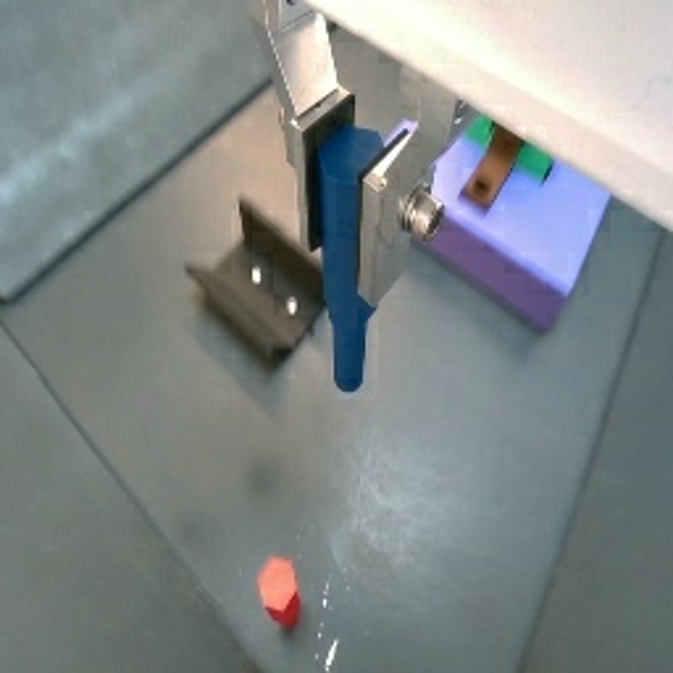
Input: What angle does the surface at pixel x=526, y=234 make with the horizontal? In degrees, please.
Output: 1
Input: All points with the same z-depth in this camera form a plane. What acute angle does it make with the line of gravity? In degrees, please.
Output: 56
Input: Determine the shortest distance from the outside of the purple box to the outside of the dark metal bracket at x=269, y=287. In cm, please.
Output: 12.6
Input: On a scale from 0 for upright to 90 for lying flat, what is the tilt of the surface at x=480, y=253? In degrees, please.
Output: 1
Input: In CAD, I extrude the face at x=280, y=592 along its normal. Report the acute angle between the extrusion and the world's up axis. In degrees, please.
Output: 5
